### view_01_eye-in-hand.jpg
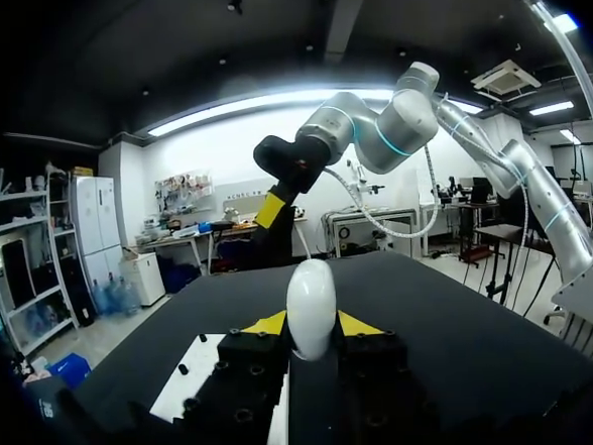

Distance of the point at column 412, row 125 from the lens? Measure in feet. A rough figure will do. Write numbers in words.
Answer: one foot
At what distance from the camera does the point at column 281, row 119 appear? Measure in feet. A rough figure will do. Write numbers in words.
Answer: ten feet
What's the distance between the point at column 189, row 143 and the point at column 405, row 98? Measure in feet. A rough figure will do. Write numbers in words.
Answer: twelve feet
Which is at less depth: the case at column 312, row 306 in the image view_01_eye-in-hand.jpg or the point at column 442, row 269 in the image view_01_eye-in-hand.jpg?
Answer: the case at column 312, row 306 in the image view_01_eye-in-hand.jpg
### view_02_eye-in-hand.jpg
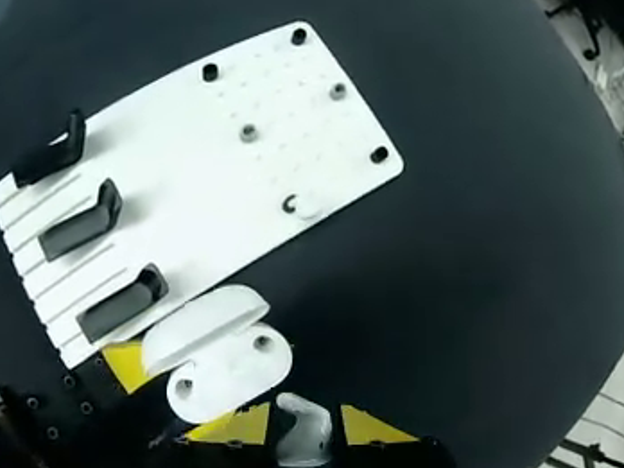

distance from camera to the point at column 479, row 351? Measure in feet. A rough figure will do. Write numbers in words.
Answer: one foot
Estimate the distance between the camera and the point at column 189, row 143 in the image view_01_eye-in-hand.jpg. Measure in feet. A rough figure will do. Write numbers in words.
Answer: ten feet
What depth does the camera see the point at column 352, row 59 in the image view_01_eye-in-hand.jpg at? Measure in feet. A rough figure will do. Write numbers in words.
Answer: eight feet
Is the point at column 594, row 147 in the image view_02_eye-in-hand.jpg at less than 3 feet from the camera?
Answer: yes
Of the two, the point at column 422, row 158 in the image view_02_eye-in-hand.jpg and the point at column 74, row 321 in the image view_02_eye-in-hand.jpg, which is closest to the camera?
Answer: the point at column 74, row 321 in the image view_02_eye-in-hand.jpg
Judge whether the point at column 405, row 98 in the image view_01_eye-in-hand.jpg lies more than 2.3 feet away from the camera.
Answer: no
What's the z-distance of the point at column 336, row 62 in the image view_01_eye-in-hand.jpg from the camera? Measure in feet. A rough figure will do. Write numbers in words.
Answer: eight feet
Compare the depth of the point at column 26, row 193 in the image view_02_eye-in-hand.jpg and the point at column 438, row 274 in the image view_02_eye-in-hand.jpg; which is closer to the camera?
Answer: the point at column 26, row 193 in the image view_02_eye-in-hand.jpg
